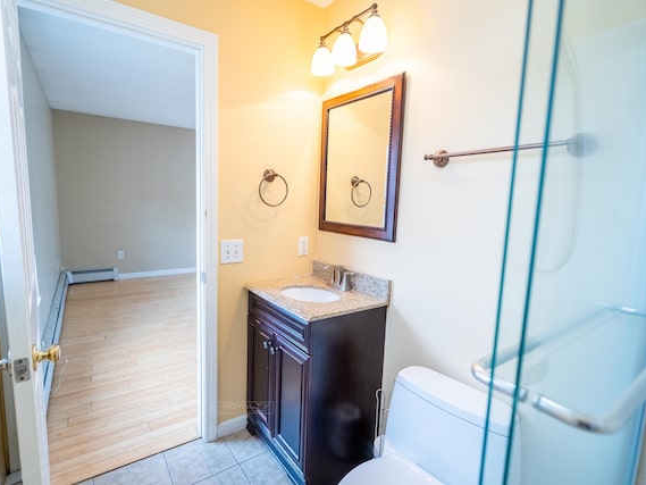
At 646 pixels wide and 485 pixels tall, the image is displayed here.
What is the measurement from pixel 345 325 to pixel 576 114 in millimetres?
1184

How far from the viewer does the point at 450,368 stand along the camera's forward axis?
4.62ft

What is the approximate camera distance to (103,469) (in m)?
1.63

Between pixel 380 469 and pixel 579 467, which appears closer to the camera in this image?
pixel 579 467

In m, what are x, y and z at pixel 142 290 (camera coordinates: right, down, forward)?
(-2.55, 0.67, 4.58)

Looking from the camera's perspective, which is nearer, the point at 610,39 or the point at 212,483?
the point at 610,39

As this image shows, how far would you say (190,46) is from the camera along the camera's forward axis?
61.3 inches

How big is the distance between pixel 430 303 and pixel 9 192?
4.82 ft

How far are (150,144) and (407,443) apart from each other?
531 centimetres

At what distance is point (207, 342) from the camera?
179 cm

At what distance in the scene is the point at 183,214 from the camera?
5424 millimetres

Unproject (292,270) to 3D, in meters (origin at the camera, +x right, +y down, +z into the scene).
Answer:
(-0.20, 0.18, 2.08)

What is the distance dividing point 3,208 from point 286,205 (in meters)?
1.37

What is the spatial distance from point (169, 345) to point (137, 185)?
10.1 ft

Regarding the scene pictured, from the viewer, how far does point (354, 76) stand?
1.81m

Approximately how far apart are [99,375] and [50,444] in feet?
2.34

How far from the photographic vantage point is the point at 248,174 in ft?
5.95

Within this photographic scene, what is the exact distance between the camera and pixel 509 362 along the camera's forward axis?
1.87 feet

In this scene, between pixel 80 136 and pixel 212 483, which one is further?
pixel 80 136

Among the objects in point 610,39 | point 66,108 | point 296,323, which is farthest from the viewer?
point 66,108

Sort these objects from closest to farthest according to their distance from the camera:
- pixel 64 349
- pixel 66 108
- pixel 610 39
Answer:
pixel 610 39
pixel 64 349
pixel 66 108

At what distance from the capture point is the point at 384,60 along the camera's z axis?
165cm

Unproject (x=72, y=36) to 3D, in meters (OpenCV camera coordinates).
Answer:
(-1.72, -1.41, 2.20)
